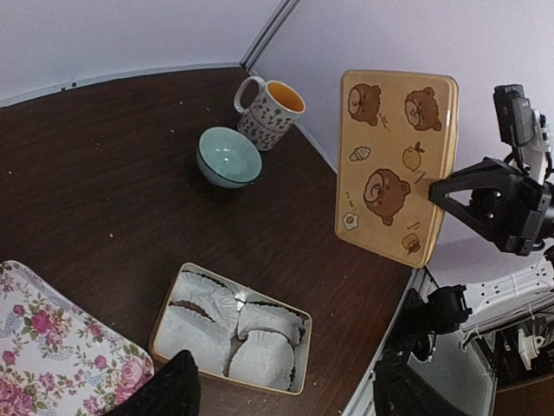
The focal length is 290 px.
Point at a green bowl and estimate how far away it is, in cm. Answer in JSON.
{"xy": [228, 158], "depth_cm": 48.4}
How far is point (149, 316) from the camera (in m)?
0.311
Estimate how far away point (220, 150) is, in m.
0.472
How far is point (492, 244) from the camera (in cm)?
60.4
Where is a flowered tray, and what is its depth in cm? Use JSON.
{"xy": [66, 364], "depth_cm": 22.1}
